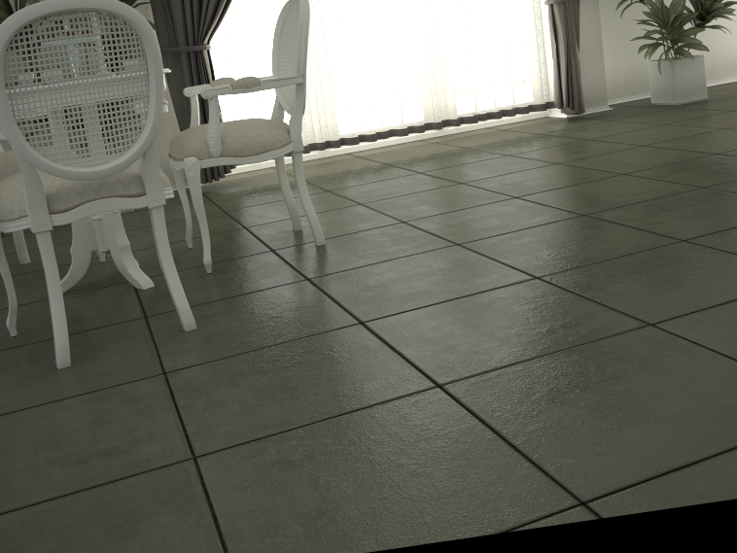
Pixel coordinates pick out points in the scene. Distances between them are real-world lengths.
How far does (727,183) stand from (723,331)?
5.95ft

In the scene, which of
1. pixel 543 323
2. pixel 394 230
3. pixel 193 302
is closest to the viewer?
pixel 543 323

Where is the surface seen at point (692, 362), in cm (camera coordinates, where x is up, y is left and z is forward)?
(-20, -75, 199)

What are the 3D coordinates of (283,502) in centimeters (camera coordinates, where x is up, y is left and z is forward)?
(-43, 16, 168)

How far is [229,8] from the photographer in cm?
572

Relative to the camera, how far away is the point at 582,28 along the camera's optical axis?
672cm

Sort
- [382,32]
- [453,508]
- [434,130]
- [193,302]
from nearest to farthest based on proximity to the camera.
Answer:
[453,508]
[193,302]
[382,32]
[434,130]

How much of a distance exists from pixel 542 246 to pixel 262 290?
1040 millimetres

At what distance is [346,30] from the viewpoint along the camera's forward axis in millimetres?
6088

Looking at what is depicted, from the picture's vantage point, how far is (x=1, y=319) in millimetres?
3284

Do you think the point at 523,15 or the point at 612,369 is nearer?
the point at 612,369

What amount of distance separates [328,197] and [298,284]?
5.61ft

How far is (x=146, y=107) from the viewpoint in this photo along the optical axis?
2597mm

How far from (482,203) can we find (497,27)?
2909 millimetres

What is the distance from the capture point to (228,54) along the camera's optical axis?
5796mm

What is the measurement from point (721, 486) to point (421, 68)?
5.21 m

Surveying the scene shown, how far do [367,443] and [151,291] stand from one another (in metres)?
1.75

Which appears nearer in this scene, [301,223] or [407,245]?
[407,245]

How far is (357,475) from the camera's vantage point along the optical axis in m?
1.73

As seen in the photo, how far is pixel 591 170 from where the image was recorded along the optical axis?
4.46 m

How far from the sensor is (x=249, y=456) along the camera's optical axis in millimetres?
1887

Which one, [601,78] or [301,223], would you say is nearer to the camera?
[301,223]

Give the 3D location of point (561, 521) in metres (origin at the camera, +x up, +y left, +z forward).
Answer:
(-0.41, -0.32, 1.48)
